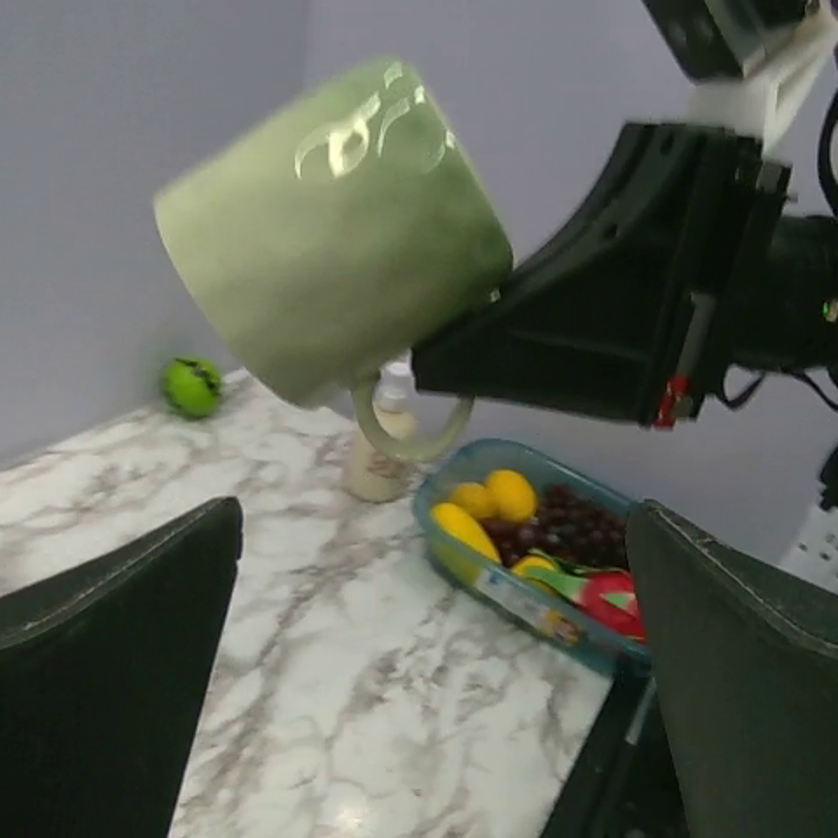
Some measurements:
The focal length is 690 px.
Fingertips: closer than 4.3 centimeters to the pale green mug at 334,236?
[A] Yes
[B] No
[B]
